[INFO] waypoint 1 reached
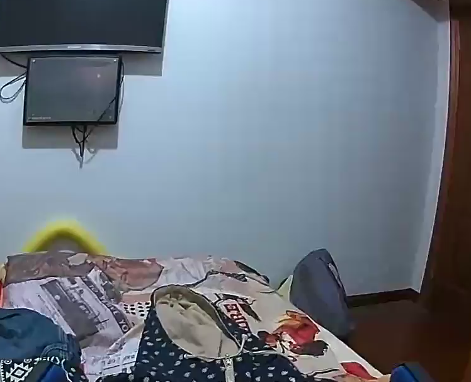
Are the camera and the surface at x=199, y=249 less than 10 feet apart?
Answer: yes
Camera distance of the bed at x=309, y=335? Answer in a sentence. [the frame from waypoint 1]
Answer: Measured from the camera, the bed at x=309, y=335 is 2.7 feet away.
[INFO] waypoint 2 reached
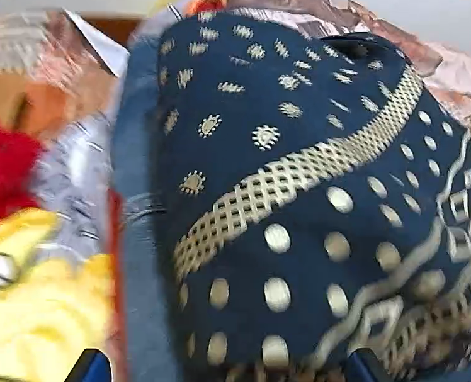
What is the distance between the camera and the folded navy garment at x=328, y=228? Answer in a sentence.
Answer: The range from the camera to the folded navy garment at x=328, y=228 is 0.4 feet.
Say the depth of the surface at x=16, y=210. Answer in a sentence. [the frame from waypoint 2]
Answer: From the lens, the surface at x=16, y=210 is about 1.0 feet away.
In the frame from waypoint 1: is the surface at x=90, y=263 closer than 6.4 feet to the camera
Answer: yes
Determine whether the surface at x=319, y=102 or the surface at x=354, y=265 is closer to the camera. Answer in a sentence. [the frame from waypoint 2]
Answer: The surface at x=319, y=102 and the surface at x=354, y=265 differ in depth, and the closer of them is the surface at x=354, y=265.
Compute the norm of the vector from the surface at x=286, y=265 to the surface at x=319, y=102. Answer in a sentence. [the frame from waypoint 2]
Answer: The actual distance between the surface at x=286, y=265 and the surface at x=319, y=102 is close to 0.3 feet.
